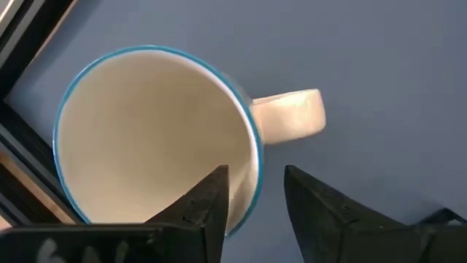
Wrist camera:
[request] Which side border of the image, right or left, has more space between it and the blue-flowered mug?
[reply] right
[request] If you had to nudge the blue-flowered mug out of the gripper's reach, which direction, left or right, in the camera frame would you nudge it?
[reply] left
